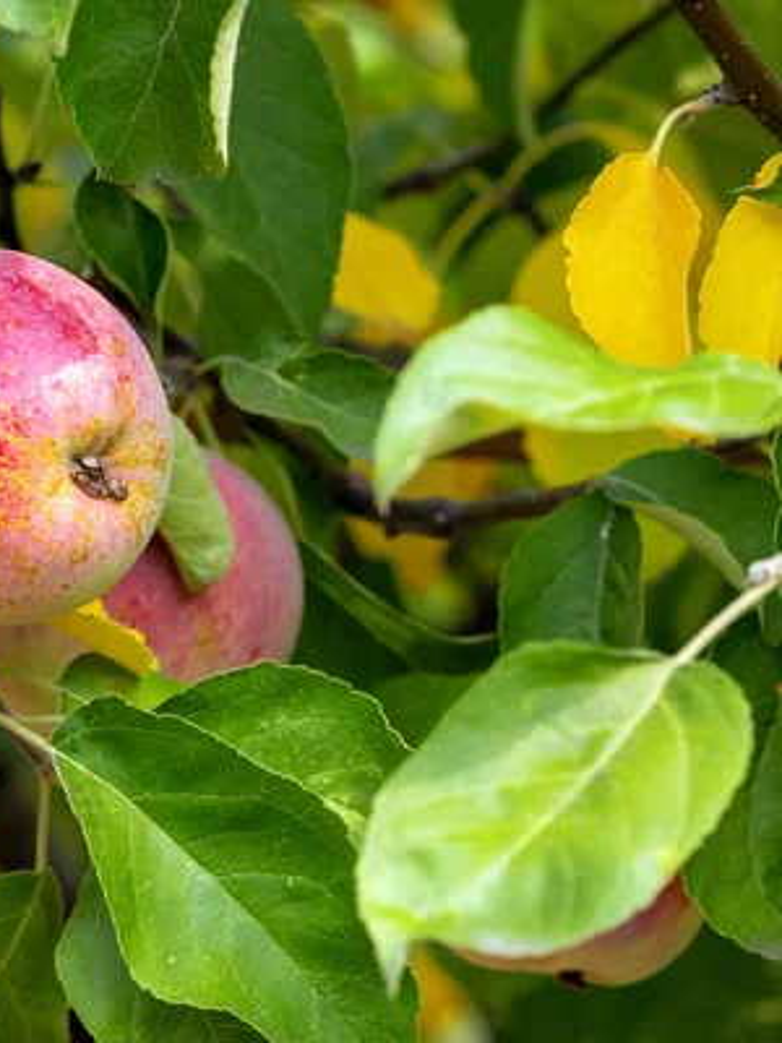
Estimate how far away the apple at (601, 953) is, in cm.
78.8
